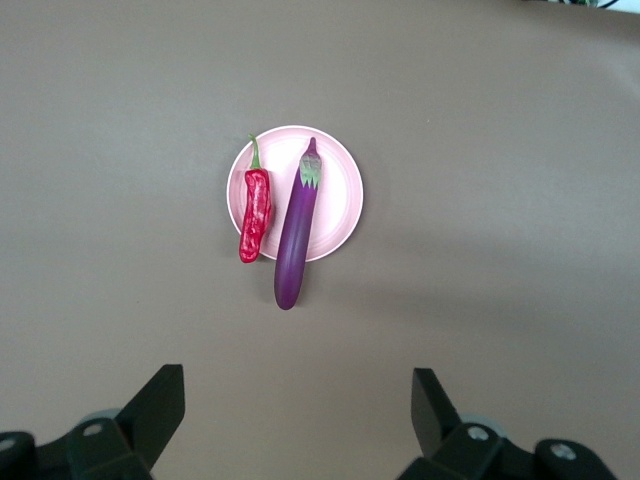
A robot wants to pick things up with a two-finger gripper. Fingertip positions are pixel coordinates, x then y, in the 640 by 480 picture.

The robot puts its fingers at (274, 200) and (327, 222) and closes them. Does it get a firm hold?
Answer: Yes

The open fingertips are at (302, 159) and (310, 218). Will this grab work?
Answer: No

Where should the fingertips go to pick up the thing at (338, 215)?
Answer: [[224, 201], [276, 195]]

